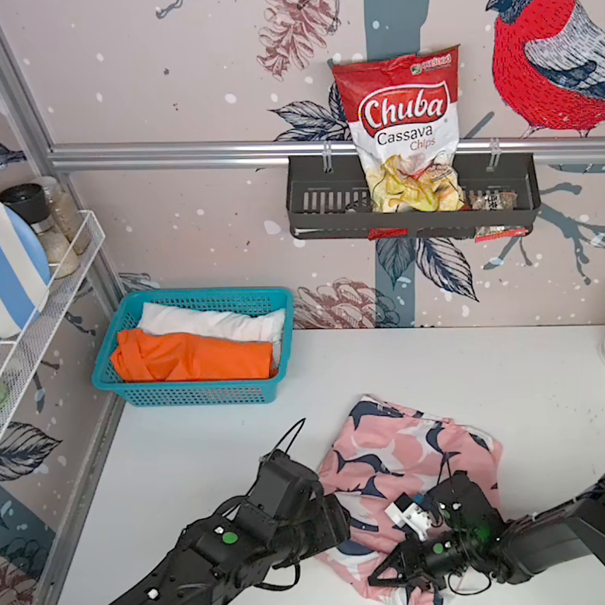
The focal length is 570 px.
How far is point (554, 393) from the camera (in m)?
1.131
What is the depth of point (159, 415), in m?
1.094
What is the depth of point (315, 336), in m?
1.247
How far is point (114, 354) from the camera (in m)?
1.076
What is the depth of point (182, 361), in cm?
108.2
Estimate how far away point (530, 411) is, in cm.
109.7
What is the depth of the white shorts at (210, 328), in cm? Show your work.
Physical size ≈ 30.2 cm
Edges: (137, 324), (283, 333)
Size in pixels = √((283 − 137)² + (333 − 324)²) = 146 px
Distance from the camera = focal length × physical size ÷ size in pixels = 570 × 30.2 ÷ 146 = 117.9 cm
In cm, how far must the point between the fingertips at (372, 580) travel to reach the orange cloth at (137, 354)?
61.0
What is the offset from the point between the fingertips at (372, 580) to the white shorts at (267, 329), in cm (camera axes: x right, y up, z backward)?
-21.1, 41.1, -26.4
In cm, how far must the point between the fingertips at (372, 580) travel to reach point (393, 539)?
7.6
